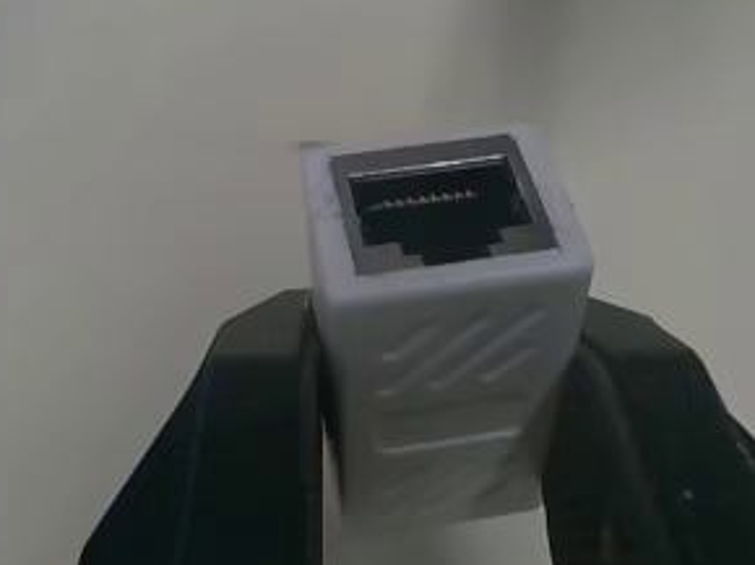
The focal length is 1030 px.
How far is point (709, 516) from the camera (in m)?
0.06
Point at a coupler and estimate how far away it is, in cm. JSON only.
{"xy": [443, 285], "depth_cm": 7.6}
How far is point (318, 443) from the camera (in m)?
0.07
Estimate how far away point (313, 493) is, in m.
0.07
